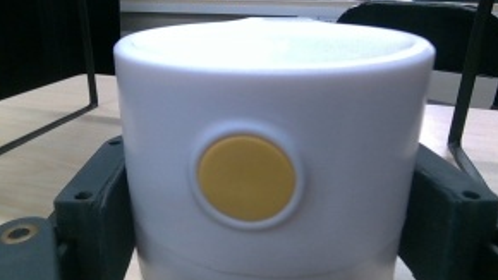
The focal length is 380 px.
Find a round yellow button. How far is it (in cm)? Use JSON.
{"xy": [246, 177], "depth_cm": 5.9}
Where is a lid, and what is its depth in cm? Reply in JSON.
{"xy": [272, 100], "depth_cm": 5.4}
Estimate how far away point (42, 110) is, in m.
0.56
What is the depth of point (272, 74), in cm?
5.3
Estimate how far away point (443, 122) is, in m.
0.50
